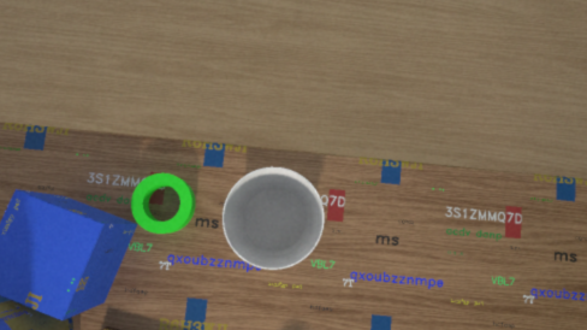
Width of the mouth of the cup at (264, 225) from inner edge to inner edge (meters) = 0.070
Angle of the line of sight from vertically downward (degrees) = 7
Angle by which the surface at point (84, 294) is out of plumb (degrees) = 0
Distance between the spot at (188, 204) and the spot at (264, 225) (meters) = 0.069
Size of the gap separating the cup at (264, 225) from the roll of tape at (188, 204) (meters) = 0.040
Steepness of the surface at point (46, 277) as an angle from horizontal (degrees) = 0
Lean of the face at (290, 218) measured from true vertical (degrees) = 90
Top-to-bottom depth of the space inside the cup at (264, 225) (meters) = 0.091
